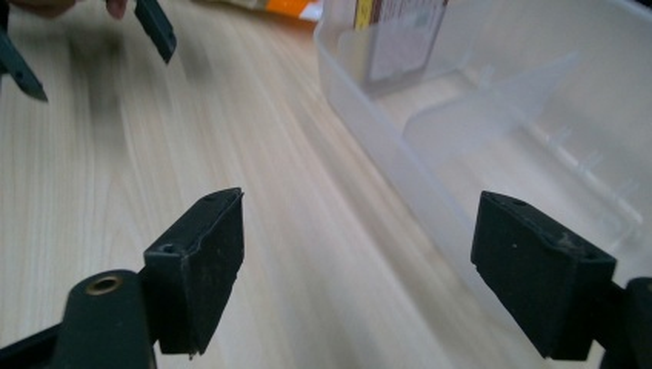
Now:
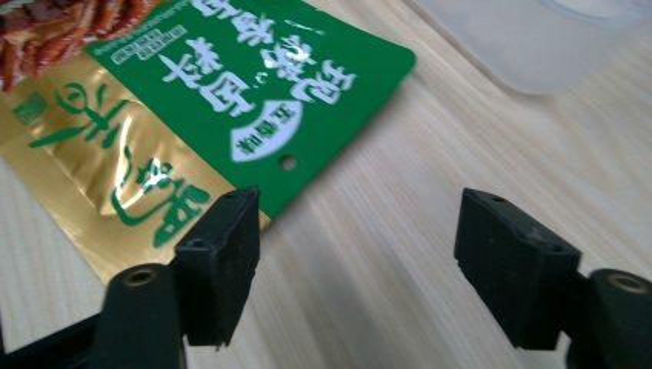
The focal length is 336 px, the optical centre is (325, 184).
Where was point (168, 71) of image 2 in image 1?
hidden
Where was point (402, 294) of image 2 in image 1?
out of view
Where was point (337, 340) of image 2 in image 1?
out of view
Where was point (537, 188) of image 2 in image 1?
out of view
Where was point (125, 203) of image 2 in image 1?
out of view
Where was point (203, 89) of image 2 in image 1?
hidden
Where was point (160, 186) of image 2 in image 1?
out of view
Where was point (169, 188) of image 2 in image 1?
out of view
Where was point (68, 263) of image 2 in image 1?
out of view
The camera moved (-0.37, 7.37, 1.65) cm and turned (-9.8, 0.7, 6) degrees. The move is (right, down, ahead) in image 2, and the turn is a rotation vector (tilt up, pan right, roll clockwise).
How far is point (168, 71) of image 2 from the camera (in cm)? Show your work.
Match in image 1: hidden, so can't triangulate
Estimated depth ≈ 15.9 cm
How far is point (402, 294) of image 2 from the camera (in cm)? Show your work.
Match in image 1: out of view, so can't triangulate
Estimated depth ≈ 12.8 cm
